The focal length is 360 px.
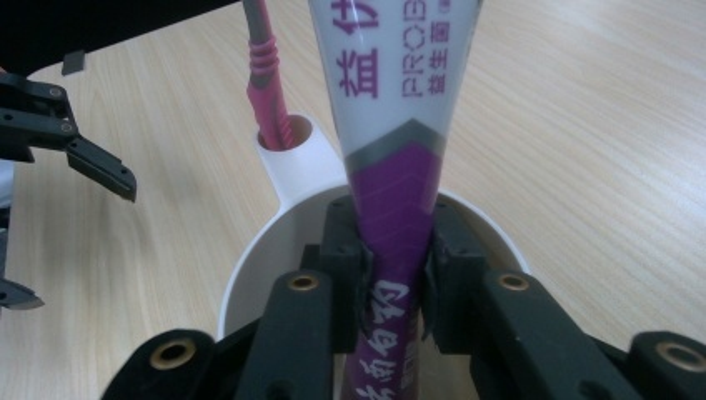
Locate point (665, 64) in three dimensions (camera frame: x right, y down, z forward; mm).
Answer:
(245, -106, 282)

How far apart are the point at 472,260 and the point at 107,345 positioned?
203 mm

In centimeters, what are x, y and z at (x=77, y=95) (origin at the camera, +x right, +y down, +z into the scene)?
(-26.4, -10.0, 34.5)

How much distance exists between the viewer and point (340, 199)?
0.315 ft

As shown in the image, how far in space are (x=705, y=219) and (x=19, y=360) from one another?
37.5 cm

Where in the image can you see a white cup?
(252, 257)

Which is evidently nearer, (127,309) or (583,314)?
(583,314)

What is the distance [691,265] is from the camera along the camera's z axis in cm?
18.2

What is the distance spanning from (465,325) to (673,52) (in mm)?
350

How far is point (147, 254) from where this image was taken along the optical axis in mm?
221

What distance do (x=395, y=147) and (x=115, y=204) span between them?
0.840 ft

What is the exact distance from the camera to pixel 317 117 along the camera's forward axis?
0.935 feet

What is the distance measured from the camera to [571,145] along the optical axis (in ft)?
0.784

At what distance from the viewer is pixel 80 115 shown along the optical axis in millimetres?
323

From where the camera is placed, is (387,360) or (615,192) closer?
(387,360)

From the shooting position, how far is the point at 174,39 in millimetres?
395

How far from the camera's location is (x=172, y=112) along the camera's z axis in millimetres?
311

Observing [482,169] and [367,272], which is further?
[482,169]
